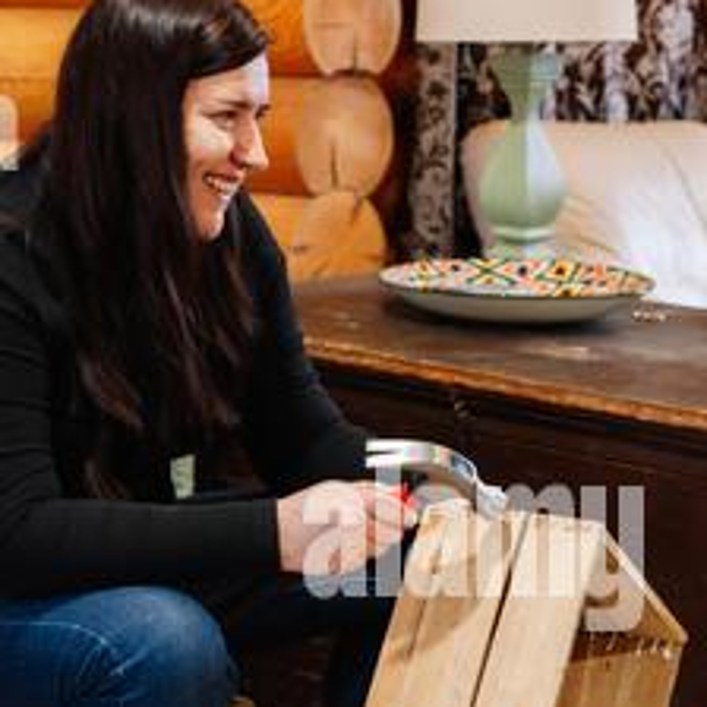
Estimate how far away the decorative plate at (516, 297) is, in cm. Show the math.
Endpoints: (381, 288), (653, 288)
Physical span ≈ 37.5 cm
Span in pixels = 653 - 381 = 272 px
Focal length ≈ 1990 px
Depth = focal length × physical span / span in pixels = 1990 × 37.5 / 272 = 274.4 cm
